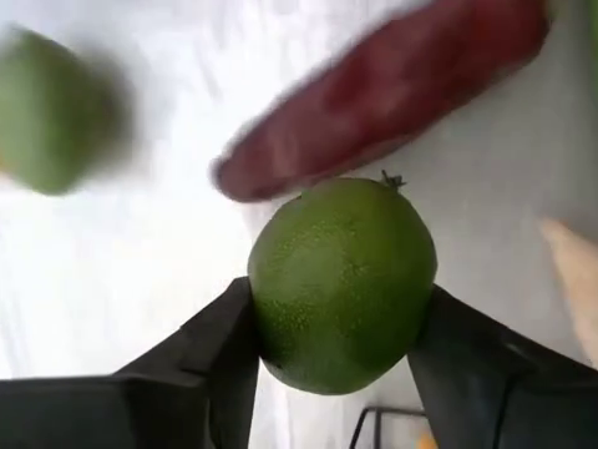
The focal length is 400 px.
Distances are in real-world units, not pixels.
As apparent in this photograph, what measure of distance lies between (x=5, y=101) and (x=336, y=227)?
5.49 inches

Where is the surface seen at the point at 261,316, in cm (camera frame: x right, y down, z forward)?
(-0.9, 2.1, 9.2)

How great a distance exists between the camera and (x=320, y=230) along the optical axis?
0.09 m

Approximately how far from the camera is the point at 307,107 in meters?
0.14

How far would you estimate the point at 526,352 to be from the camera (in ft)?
0.22

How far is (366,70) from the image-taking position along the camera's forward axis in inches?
4.98

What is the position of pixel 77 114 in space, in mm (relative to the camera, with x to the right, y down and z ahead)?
(-86, -43, 155)

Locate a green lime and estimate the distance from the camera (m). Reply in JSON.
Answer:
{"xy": [343, 286], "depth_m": 0.084}

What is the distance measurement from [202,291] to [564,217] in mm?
159

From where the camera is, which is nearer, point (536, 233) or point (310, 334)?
point (310, 334)

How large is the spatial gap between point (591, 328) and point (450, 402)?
0.406 ft

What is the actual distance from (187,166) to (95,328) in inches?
4.25

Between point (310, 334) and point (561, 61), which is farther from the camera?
point (561, 61)

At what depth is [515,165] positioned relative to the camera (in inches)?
6.06

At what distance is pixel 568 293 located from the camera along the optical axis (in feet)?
0.53

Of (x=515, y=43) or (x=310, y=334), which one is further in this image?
(x=515, y=43)

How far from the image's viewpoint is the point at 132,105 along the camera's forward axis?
178mm

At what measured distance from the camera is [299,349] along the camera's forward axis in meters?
0.09
